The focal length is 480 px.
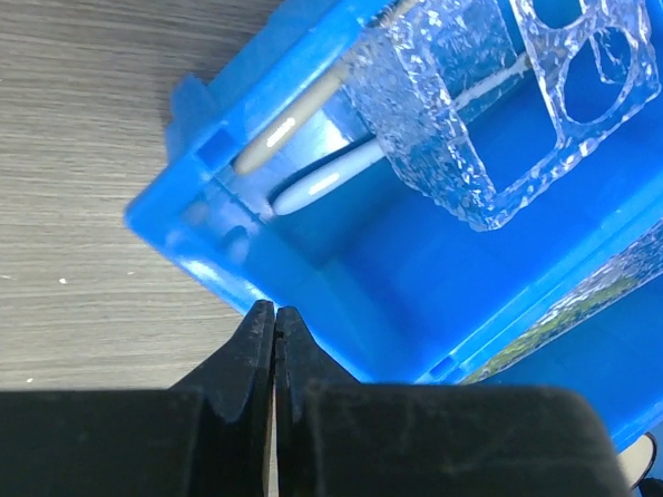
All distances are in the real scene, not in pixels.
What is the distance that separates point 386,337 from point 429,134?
10.3cm

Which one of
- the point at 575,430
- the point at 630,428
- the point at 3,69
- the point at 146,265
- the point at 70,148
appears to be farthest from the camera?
the point at 630,428

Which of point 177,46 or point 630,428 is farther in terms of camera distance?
point 630,428

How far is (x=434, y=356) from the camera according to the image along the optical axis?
0.226 metres

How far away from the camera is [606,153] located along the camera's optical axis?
0.740ft

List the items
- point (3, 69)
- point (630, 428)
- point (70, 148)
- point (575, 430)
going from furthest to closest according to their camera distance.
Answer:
point (630, 428) > point (70, 148) > point (3, 69) > point (575, 430)

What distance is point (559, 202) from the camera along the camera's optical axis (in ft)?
0.747

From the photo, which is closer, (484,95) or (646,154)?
(646,154)

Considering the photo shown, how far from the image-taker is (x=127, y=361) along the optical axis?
11.47 inches

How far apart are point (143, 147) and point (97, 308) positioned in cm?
10.0

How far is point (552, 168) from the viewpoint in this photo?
216 mm

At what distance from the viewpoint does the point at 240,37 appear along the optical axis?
232 mm

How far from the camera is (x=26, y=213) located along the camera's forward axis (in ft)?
0.757

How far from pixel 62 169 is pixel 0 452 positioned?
0.235 metres

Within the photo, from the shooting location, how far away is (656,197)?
0.217 metres

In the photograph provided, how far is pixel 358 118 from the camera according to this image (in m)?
0.260

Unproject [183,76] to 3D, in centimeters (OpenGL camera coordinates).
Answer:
(-7.3, 8.4, -22.9)

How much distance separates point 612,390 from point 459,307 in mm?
169

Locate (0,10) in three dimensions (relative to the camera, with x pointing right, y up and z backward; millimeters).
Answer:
(-141, 102, -191)

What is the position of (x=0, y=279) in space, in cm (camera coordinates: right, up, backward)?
(-17.8, -1.6, -24.0)

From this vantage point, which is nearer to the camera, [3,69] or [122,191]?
[3,69]

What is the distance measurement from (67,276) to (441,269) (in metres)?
0.201

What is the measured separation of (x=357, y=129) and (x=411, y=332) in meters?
0.111
